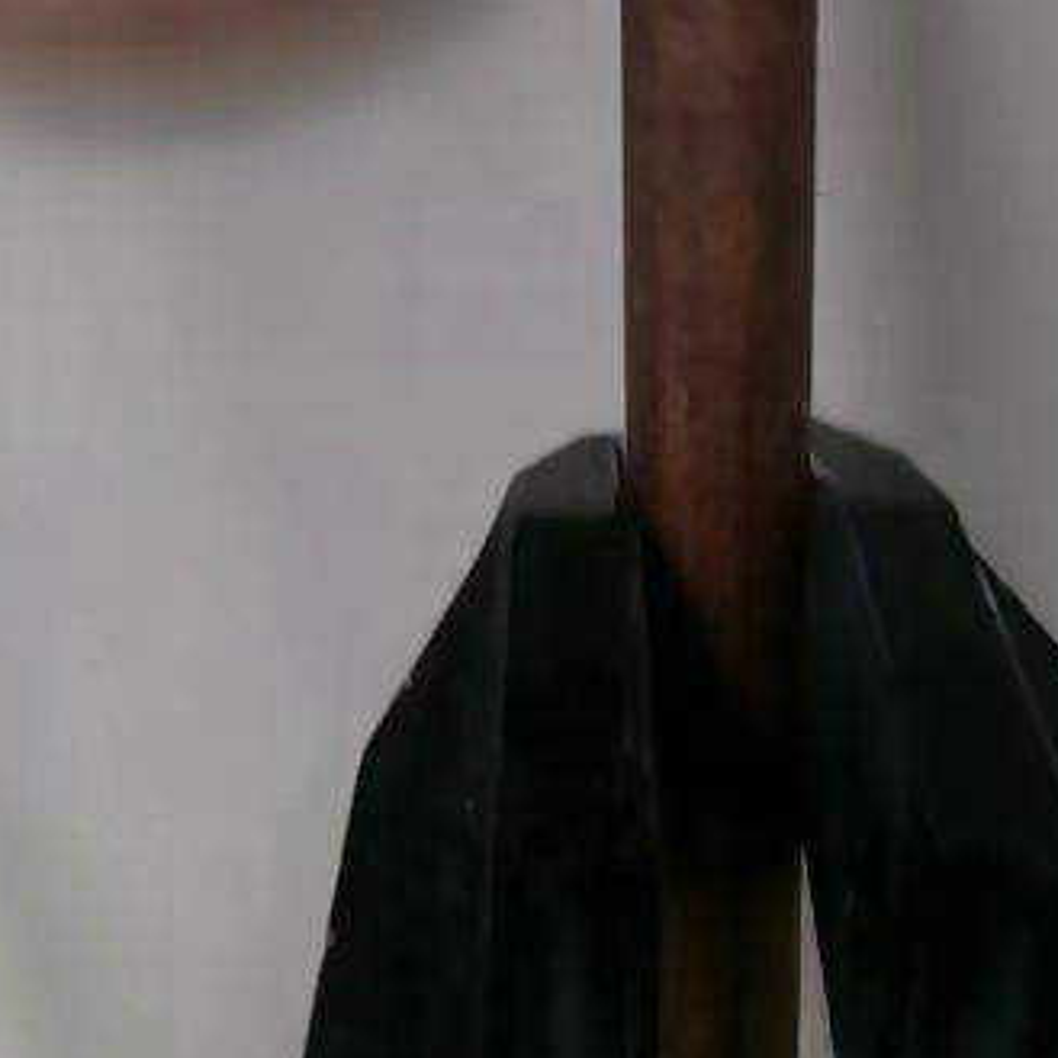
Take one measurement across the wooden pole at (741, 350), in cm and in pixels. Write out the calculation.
Actual size ≈ 1.1 cm
Edges: (628, 350), (808, 350)
Size in the image = 808 − 628 = 180 px
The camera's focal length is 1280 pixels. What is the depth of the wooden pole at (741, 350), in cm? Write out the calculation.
Distance = focal length × actual size / size in the image = 1280 × 1.1 / 180 = 7.8 cm
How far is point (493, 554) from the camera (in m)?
0.07
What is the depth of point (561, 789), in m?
0.06
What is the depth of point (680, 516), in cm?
7.7
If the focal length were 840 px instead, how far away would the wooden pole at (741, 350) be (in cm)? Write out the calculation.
Distance = focal length × actual size / size in the image = 840 × 1.1 / 180 = 5.1 cm
